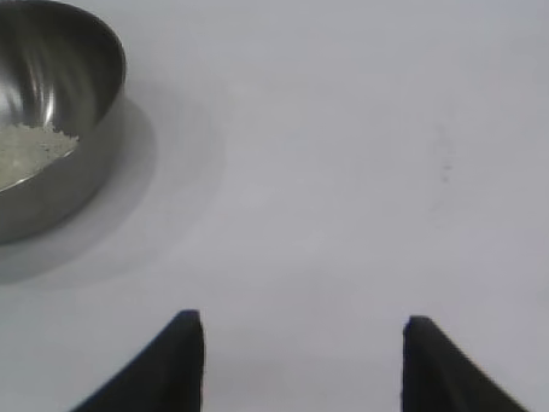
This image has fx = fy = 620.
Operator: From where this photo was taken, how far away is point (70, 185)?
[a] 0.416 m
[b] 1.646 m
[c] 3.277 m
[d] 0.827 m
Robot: a
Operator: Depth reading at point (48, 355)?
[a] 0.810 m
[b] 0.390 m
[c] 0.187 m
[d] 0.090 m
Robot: b
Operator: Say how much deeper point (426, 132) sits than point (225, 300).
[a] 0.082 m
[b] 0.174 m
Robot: a
